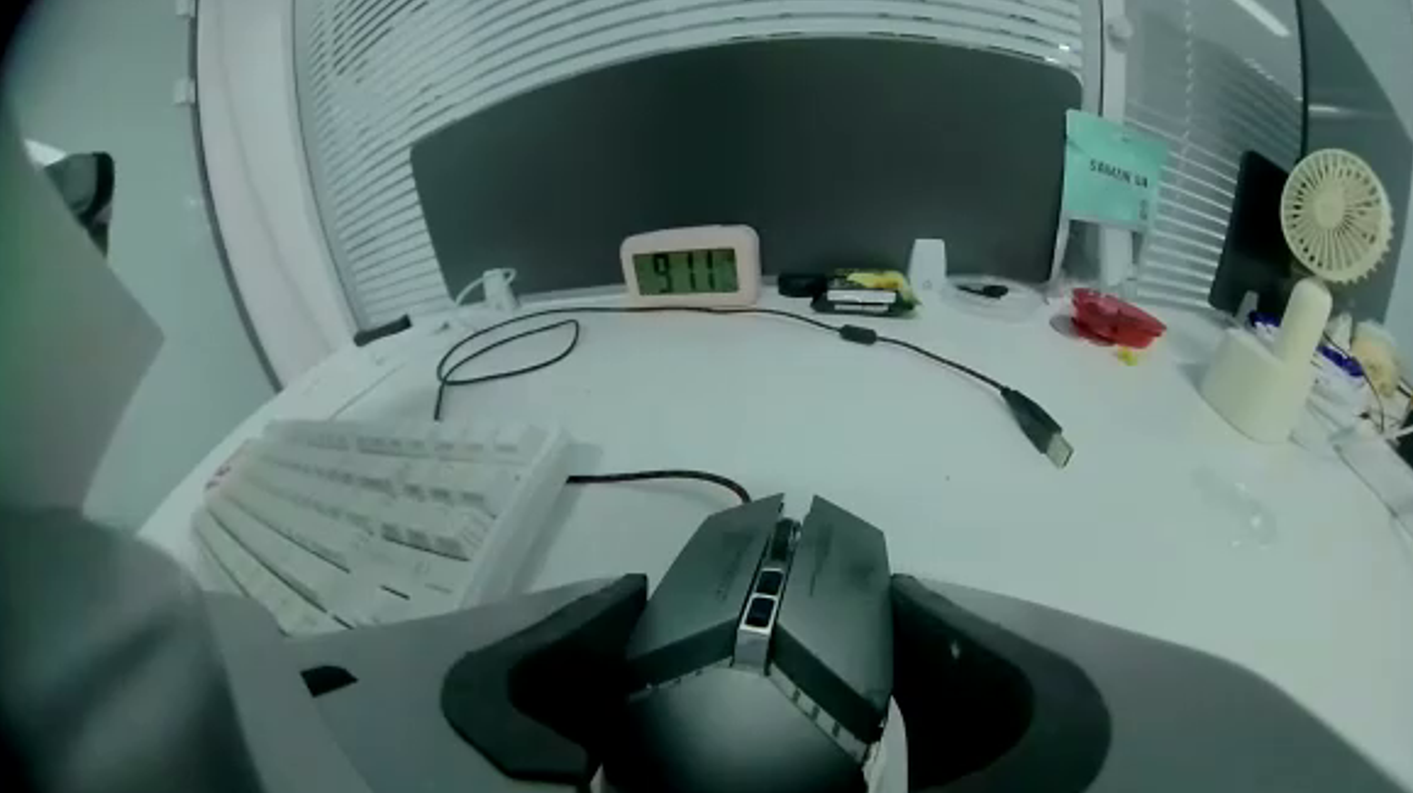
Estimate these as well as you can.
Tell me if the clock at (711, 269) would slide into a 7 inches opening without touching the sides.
Yes.

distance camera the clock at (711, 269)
About 34.4 centimeters.

